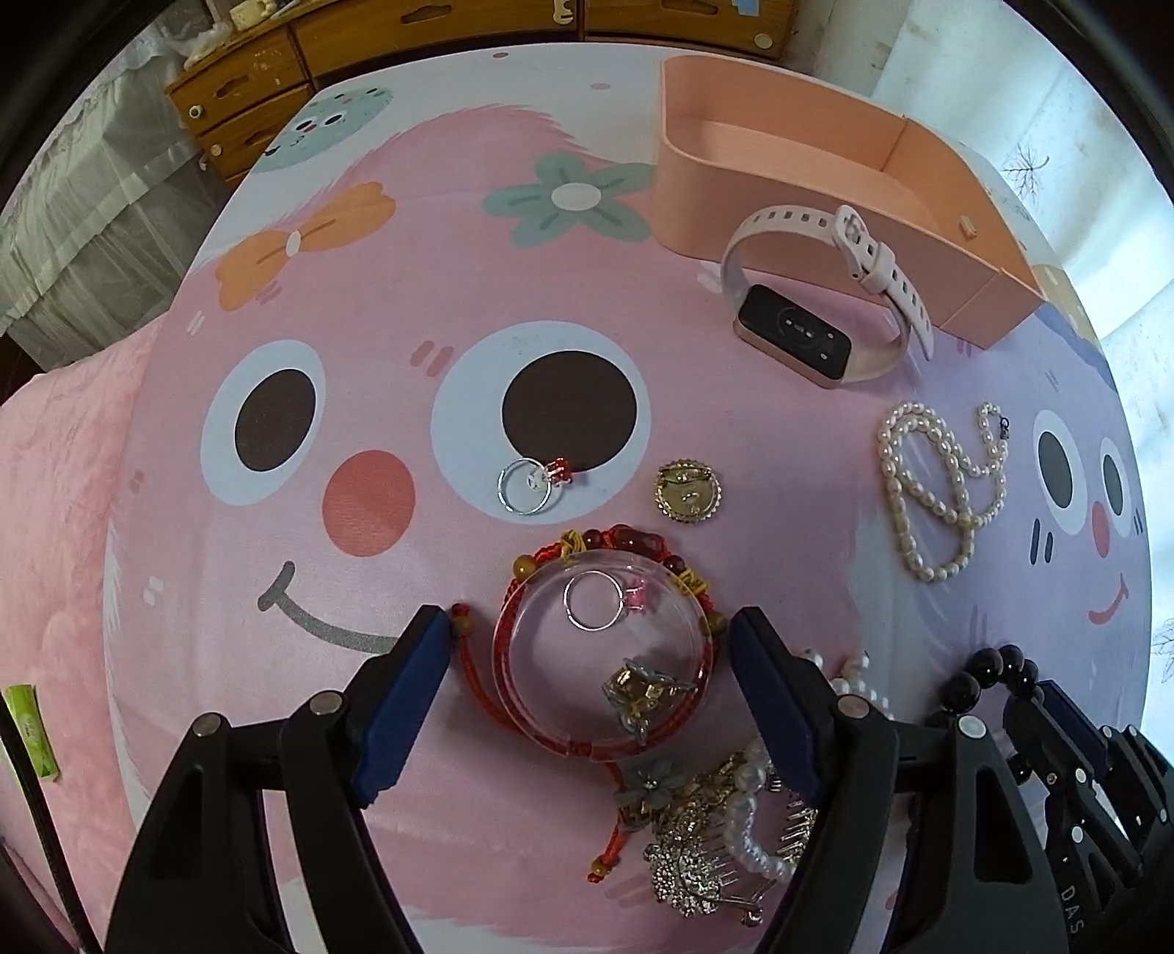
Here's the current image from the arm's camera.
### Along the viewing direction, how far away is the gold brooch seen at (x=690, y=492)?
127 millimetres

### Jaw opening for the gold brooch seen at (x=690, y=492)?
20 millimetres

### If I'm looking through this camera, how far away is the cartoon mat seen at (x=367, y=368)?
142 millimetres

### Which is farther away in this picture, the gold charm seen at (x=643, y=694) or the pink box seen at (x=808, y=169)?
the pink box

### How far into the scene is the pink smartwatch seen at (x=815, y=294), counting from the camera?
150 millimetres

